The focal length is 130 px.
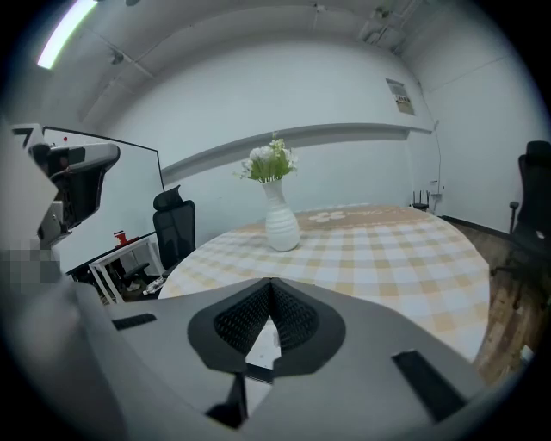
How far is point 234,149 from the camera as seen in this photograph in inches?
49.71

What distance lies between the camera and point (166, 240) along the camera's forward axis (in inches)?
36.24

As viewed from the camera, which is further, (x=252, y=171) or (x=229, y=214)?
(x=229, y=214)

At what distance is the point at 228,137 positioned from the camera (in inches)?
44.07

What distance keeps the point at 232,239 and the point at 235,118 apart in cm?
120.1

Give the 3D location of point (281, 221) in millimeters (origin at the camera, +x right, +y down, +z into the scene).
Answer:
(21, 13, 353)

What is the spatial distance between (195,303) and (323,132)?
1600 mm

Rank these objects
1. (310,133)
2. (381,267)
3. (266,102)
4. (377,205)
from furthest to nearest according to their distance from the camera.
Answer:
(310,133) → (266,102) → (377,205) → (381,267)

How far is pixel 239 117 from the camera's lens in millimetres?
1075

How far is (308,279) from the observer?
0.787ft

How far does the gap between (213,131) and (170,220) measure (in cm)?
94.1

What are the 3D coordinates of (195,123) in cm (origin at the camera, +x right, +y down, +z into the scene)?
(-82.8, -98.8, 107.8)

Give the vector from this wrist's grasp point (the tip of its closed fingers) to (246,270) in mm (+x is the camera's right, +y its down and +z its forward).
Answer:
(-64, 85, 213)

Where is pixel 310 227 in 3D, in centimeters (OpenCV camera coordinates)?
(14.8, 4.5, 51.9)

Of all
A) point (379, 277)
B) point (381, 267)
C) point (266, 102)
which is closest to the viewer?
point (379, 277)

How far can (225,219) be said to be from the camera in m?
1.434

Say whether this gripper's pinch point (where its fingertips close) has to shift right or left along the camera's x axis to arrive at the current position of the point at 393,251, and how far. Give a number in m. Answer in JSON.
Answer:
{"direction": "right", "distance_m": 0.279}

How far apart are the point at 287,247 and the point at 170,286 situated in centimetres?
35.4

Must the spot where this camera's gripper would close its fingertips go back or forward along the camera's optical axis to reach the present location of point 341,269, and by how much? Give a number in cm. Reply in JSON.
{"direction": "forward", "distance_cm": 13.5}

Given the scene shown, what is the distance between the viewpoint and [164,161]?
1.160 metres

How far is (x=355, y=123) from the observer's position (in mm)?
1071

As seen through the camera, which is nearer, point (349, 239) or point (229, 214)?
point (349, 239)

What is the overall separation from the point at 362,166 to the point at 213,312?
67.95 inches

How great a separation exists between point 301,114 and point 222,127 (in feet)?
2.597

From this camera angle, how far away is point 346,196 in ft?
4.431

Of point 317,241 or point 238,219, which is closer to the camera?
point 317,241

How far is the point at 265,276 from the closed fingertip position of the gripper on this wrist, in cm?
19.4
